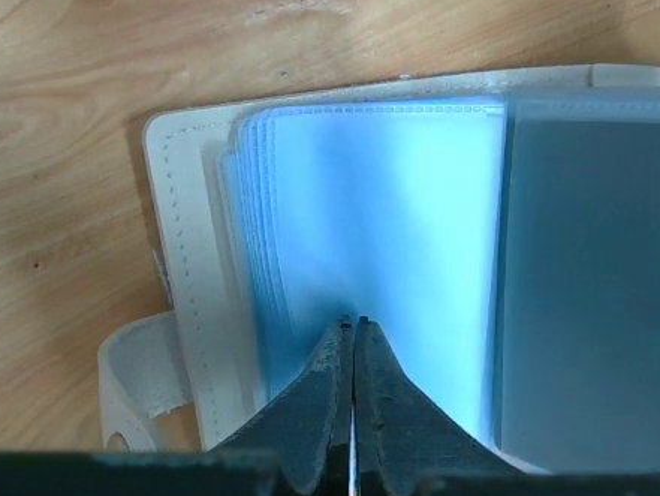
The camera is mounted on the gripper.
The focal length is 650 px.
Of point (295, 408) and point (229, 279), the more distant from the viewpoint is point (229, 279).
Looking through the camera, point (297, 153) is about 13.4 centimetres away.
When point (581, 439) and point (84, 24) are compared by distance to the camera, the closer is point (84, 24).
The camera's distance to point (51, 57) comes out to 12.0 centimetres.
